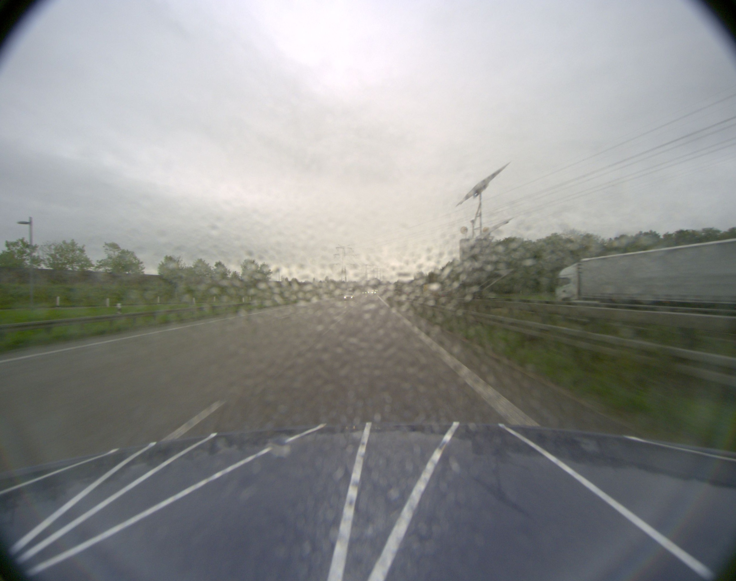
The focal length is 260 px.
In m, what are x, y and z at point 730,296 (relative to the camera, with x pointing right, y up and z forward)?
(16.30, -0.14, 11.66)

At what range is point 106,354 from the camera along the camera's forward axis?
26.1 feet

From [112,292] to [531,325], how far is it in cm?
4733

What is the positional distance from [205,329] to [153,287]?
125ft

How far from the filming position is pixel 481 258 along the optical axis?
11.5 meters

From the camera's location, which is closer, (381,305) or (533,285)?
(381,305)

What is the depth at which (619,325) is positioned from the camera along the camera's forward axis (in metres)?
4.03

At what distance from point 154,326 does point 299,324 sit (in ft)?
29.1

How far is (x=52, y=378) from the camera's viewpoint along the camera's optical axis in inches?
228

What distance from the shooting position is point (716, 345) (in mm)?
2926

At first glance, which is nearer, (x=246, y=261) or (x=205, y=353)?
(x=205, y=353)

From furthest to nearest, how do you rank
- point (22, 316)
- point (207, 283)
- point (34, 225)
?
1. point (207, 283)
2. point (34, 225)
3. point (22, 316)

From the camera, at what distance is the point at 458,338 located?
8.63 meters

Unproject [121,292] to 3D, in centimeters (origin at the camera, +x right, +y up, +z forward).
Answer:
(-3415, 12, 3564)

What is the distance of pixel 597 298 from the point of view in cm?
1858

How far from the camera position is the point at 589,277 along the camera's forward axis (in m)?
20.0

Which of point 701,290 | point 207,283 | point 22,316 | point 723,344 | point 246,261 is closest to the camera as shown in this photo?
point 723,344

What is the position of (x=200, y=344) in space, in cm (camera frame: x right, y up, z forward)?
(-589, -179, 899)

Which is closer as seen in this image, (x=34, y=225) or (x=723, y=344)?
(x=723, y=344)

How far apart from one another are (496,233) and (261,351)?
30.1 ft

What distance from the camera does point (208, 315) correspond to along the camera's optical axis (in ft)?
66.8

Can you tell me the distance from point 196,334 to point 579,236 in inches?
3059

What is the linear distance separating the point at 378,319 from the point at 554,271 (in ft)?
199
